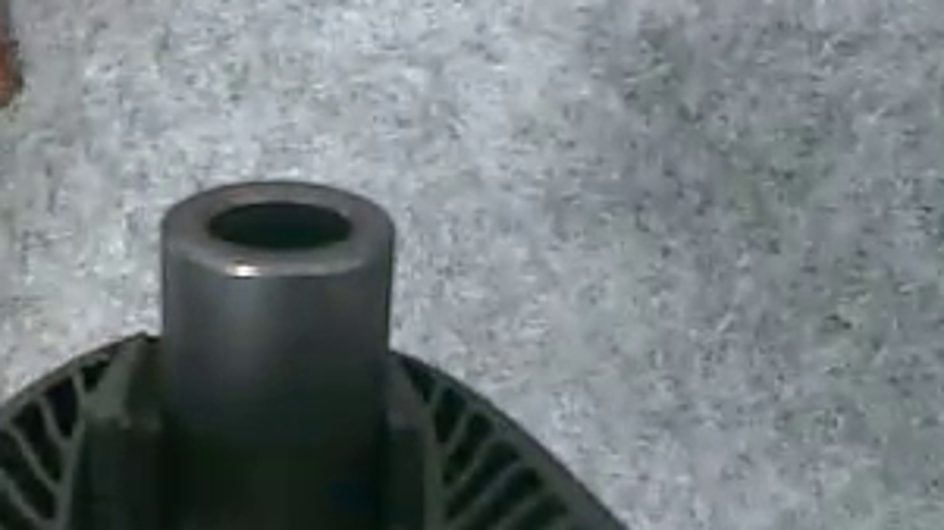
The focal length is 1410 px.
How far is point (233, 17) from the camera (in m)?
0.239
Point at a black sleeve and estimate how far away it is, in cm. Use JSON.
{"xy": [280, 343], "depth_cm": 11.0}
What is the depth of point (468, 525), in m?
0.105
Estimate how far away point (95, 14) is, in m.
0.245
